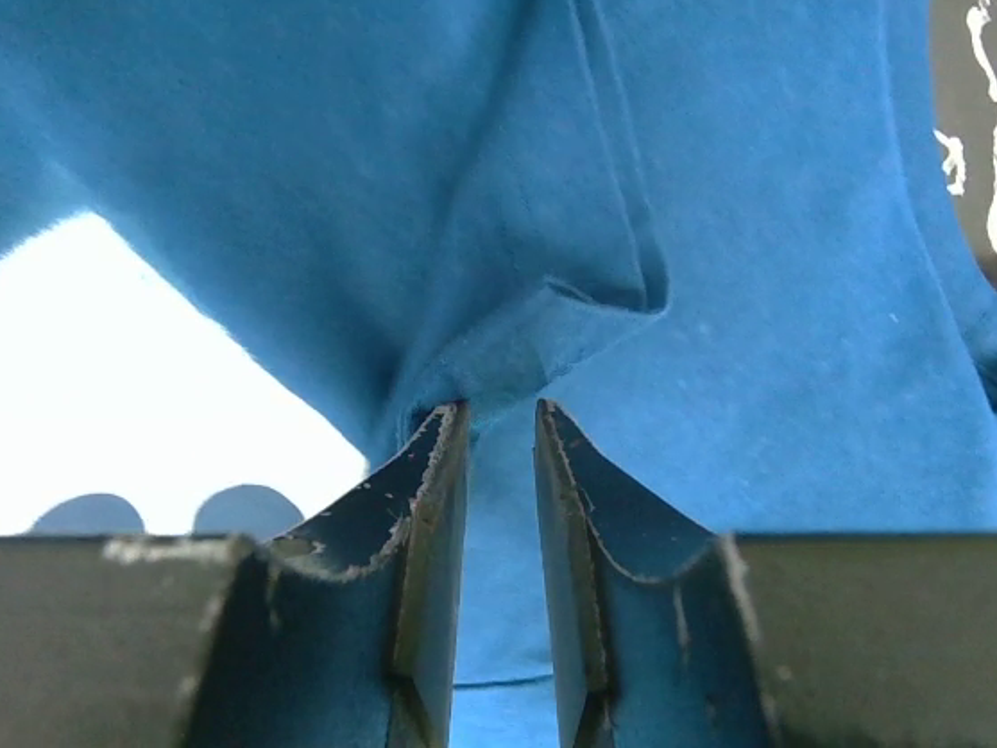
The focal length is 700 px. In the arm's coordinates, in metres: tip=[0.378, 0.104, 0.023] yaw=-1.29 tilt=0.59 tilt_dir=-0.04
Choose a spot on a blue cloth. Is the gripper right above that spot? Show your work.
Blue cloth: at (545, 328)
Spot straight below the gripper: (495, 410)
Offset right in the picture ≈ 0.012 m
Offset up in the picture ≈ 0.019 m
Picture right, in the arm's axes = (cos(yaw), sin(yaw)) = (cos(-1.29), sin(-1.29)) = (0.277, -0.961)
Picture up, in the arm's axes = (-sin(yaw), cos(yaw)) = (0.961, 0.277)
Move = offset right · picture right + offset up · picture up = 0.012 · (0.277, -0.961) + 0.019 · (0.961, 0.277) = (0.022, -0.006) m
New position = tip + move = (0.378, 0.104) + (0.022, -0.006) = (0.400, 0.098) m
Length of the move = √(0.022² + (-0.006)²) = 0.023 m
Lined up (within 0.02 m)? 0.023 ≥ 0.02, so no
